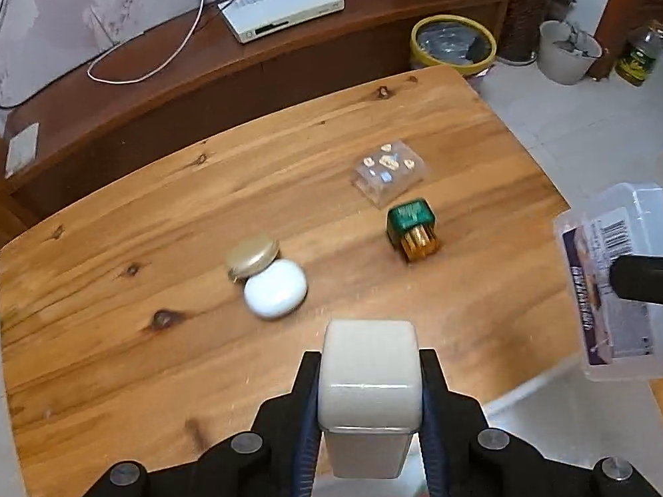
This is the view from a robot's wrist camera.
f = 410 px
width check, the green-capped bottle at pixel (x=414, y=230) vs 5.5 cm: is it wider
No.
whats closer to the camera the small cream box at pixel (x=370, y=394) or the white round case at pixel (x=276, y=288)
The small cream box.
Not the pixel distance, the real one: how far is the small cream box at pixel (x=370, y=394) from the green-capped bottle at pixel (x=414, y=230)?
26 cm.
Could you tell me how far apart the wooden table at pixel (x=166, y=294) and the white round case at pixel (x=276, y=288) really are?
12 cm.
